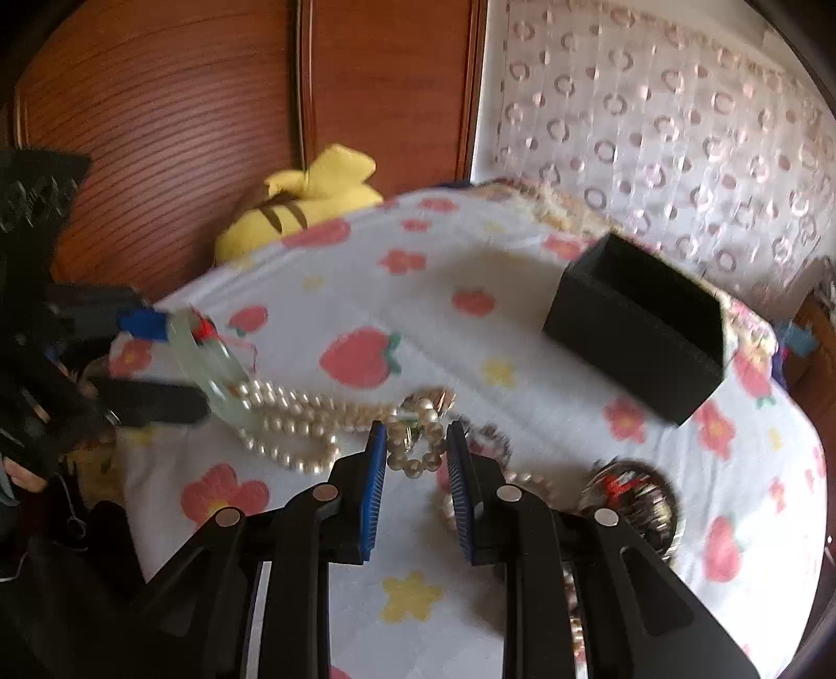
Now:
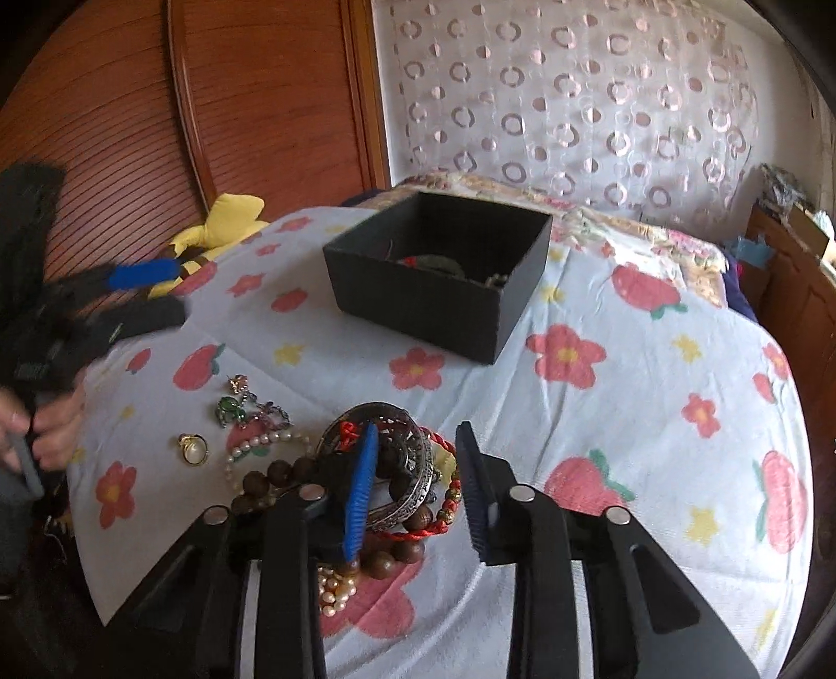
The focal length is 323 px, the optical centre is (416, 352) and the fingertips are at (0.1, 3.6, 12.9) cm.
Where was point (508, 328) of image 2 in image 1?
[701, 401]
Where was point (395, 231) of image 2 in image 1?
[596, 268]
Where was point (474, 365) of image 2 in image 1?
[665, 425]
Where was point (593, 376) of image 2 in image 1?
[730, 450]
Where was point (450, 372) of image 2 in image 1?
[650, 429]
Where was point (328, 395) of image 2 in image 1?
[556, 434]
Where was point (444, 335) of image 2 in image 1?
[652, 394]
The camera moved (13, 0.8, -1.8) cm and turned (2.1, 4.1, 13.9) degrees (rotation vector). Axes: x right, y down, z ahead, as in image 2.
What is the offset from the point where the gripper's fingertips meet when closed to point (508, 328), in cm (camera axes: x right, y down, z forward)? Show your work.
Match in image 1: (701, 401)
Lens distortion: too large to triangulate
Depth by eye ≈ 19.3 cm
Right of the camera ≈ 5.7 cm
Down from the camera ≈ -1.5 cm
Offset = (right, down, depth) - fingertips = (5.7, -1.5, 19.3) - (0.1, 3.6, 12.9) = (5.6, -5.1, 6.4) cm
Between the fingers? no
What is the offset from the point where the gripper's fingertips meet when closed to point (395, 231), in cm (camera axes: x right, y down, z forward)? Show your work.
Match in image 1: (596, 268)
Lens distortion: too large to triangulate
Depth by eye ≈ 26.4 cm
Right of the camera ≈ -1.9 cm
Down from the camera ≈ -10.5 cm
Offset = (right, down, depth) - fingertips = (-1.9, -10.5, 26.4) - (0.1, 3.6, 12.9) = (-2.0, -14.1, 13.5) cm
Between the fingers? no
